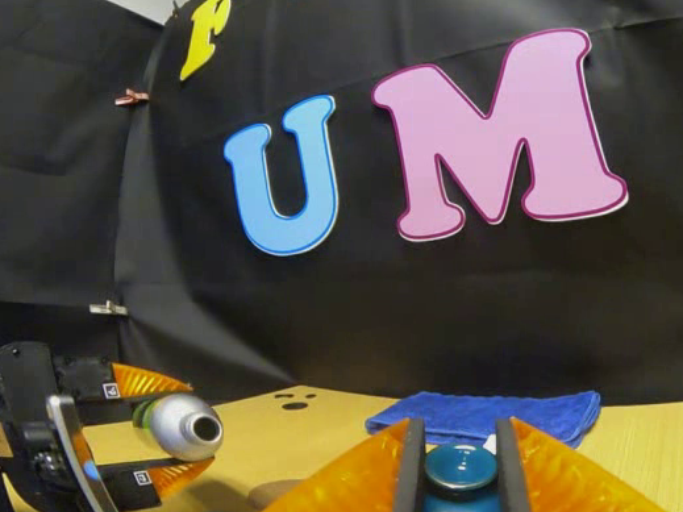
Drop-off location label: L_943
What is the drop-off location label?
The drop-off location label is L_943.
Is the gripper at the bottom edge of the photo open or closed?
Closed around a teal object
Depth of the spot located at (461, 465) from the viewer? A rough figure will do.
4 inches.
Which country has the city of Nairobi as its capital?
Nairobi is the capital of Kenya.
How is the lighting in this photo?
The scene is evenly lit and bright enough to see the objects clearly.
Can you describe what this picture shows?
Two grippers with orange fingers each hold an object near a wooden table with a blue cloth on it, in front of a black backdrop decorated with large colourful letters.
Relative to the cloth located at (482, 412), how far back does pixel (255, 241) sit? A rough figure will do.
14 inches.
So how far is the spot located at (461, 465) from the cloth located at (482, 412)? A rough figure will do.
22 inches.
